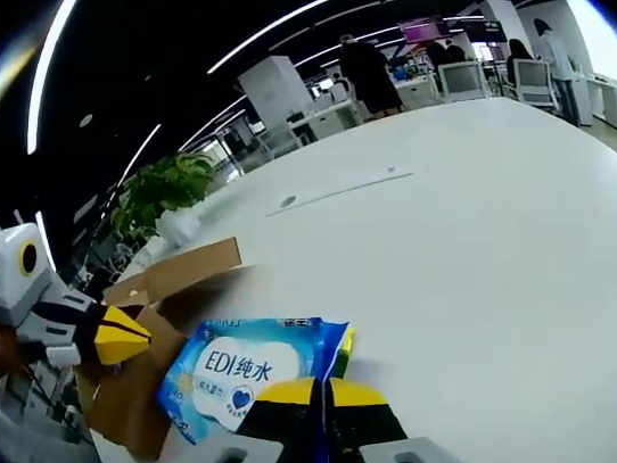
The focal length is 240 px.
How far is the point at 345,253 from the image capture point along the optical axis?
0.263 meters

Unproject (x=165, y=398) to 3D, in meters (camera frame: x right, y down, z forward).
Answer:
(-0.130, 0.140, 0.145)

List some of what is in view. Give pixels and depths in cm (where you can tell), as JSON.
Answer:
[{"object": "potted plant", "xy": [169, 189], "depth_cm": 63.7}, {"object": "box", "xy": [157, 303]}, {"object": "pack", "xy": [240, 371], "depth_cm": 14.6}]

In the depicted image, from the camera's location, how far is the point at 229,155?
580.1 cm

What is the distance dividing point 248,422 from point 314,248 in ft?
0.822

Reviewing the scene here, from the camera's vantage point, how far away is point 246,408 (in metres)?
0.119

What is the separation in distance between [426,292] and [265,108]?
5819 mm

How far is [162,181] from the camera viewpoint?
2.044ft

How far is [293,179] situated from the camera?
2.091 feet

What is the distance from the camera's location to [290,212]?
44.2 cm

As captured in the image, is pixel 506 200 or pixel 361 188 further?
pixel 361 188

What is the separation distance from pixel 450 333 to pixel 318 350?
3.58 inches

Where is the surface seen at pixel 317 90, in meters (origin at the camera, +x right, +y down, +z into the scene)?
(0.171, -3.687, 5.468)

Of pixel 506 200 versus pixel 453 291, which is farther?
pixel 506 200

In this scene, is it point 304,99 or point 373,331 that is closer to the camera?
point 373,331

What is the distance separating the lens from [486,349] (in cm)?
10.7

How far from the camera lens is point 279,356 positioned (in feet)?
0.483

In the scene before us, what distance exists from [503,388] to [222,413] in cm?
18.4
